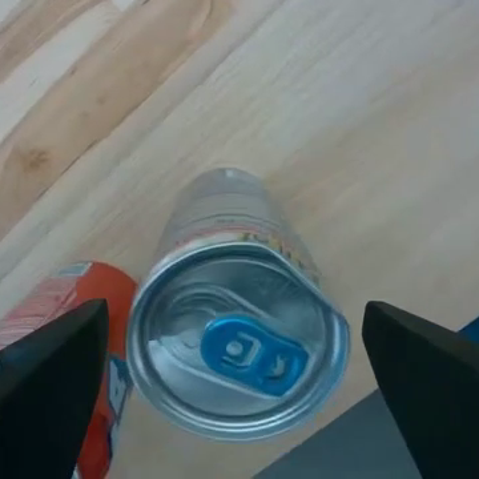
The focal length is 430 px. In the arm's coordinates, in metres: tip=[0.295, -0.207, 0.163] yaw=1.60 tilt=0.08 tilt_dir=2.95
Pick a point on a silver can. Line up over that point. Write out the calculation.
Silver can: pixel (237, 331)
Where the gripper would land: (237, 318)
Error right in the image ≈ -0.001 m
Error up in the image ≈ 0.002 m
Image right, in the arm's axes = (cos(yaw), sin(yaw)) = (cos(1.60), sin(1.60)) = (-0.029, 1.000)
Image up, in the arm's axes = (-sin(yaw), cos(yaw)) = (-1.000, -0.029)
Move = error right × image right + error up × image up = -0.001 × (-0.029, 1.000) + 0.002 × (-1.000, -0.029) = (-0.002, -0.001) m
Goal = tip + move = (0.295, -0.207) + (-0.002, -0.001) = (0.293, -0.208) m
Distance to move = √((-0.002)² + (-0.001)²) = 0.002 m
Lined up to begin with (within 0.02 m)? 0.002 < 0.02, so yes
